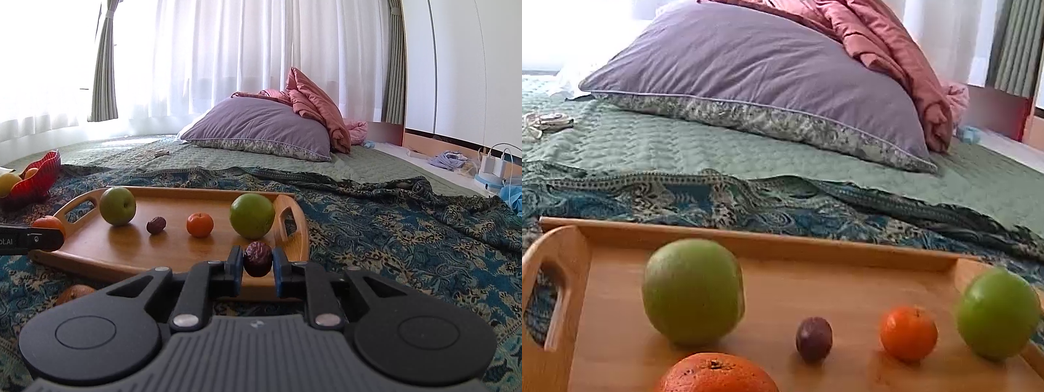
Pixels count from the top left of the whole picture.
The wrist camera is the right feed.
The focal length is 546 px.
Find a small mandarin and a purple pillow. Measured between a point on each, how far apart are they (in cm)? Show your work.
Small mandarin: at (908, 334), depth ~ 31.3 cm
Purple pillow: at (759, 78), depth ~ 97.6 cm
Difference across the image ~ 40.5 cm
Depth difference = 97.6 - 31.3 = 66.3 cm
Straight-line distance = sqrt(difference across the image**2 + depth difference**2) = sqrt(40.5**2 + 66.3**2) = 77.7 cm
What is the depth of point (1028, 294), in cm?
31.6
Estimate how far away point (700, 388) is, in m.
0.140
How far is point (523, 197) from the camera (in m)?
0.501
